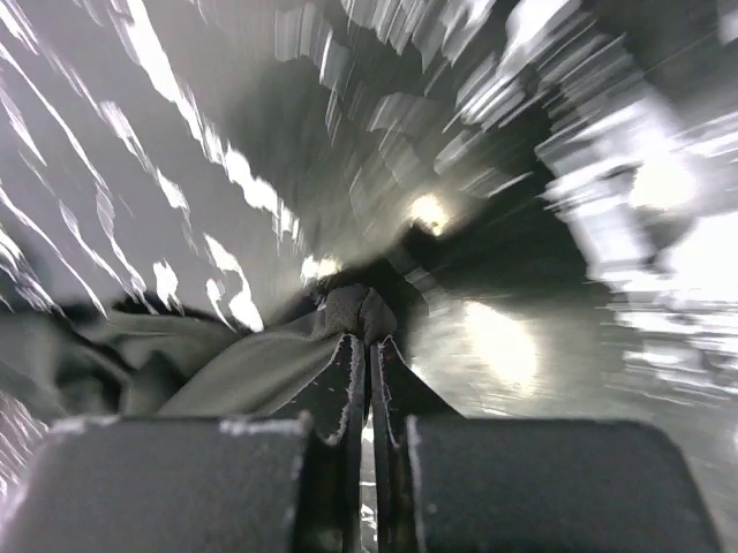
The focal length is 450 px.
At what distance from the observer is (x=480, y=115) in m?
0.14

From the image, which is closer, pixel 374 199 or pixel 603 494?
pixel 603 494

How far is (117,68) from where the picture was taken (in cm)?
18.5

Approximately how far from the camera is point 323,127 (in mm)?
158

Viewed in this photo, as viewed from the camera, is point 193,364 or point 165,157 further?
point 193,364

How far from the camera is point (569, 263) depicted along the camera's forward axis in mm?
141

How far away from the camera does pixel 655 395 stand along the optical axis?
14.6 centimetres

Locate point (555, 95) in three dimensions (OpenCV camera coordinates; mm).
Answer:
(51, -52, 125)

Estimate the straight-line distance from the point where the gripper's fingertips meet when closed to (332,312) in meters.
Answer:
0.02

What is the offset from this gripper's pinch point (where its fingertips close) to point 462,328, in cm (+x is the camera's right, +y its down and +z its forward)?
(3.5, -0.2, 1.7)

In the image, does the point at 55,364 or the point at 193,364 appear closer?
the point at 193,364

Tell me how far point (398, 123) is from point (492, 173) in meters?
0.04

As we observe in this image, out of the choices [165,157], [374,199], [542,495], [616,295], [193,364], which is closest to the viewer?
[542,495]

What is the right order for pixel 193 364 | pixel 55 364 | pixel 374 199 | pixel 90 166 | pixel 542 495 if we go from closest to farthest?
pixel 542 495 < pixel 374 199 < pixel 90 166 < pixel 193 364 < pixel 55 364

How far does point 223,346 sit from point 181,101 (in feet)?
0.37

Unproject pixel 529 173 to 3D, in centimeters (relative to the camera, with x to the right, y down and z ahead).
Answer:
(4.7, -3.3, 13.6)

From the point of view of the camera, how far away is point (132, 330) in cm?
25.2

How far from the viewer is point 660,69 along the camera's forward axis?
0.373 ft

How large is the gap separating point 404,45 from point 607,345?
11.5 cm

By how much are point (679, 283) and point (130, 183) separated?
221mm

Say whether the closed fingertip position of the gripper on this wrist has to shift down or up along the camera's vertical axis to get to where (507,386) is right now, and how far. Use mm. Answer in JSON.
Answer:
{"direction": "down", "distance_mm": 20}

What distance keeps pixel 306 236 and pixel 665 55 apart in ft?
0.41

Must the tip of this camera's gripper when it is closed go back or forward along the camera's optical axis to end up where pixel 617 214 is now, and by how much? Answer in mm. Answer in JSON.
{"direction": "back", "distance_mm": 19}

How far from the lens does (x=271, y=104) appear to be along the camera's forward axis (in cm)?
16.3

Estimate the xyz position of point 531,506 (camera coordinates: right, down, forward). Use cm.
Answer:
(1.1, 1.5, 3.0)

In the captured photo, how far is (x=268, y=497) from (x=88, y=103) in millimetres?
228

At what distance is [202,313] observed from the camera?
0.731 feet
